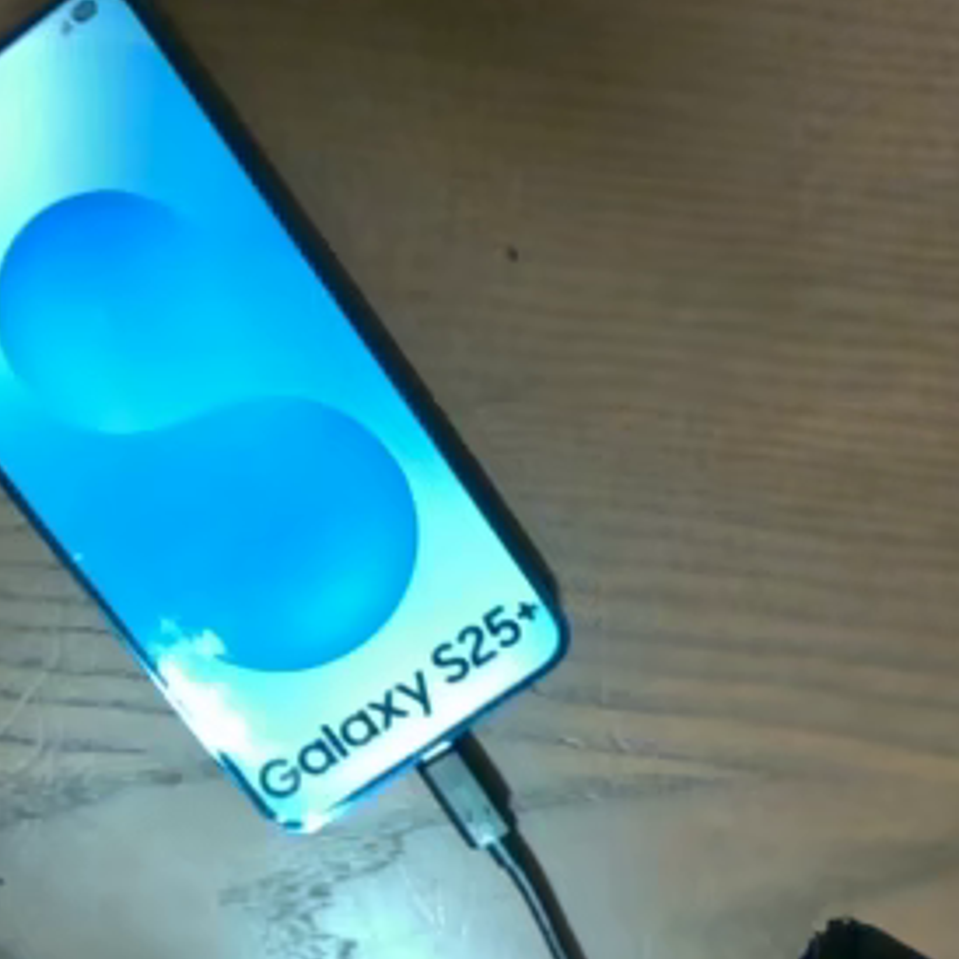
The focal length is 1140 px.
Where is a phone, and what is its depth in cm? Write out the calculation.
Position in the image: (68, 246)
Edges: (41, 530), (354, 295)
Size in pixels = √((354 - 41)² + (530 - 295)²) = 391 px
True size ≈ 7.6 cm
Distance = focal length · true size / size in pixels = 1140 · 7.6 / 391 = 22.2 cm
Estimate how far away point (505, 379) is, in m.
0.23
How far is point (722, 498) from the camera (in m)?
0.24
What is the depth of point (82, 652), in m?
0.24
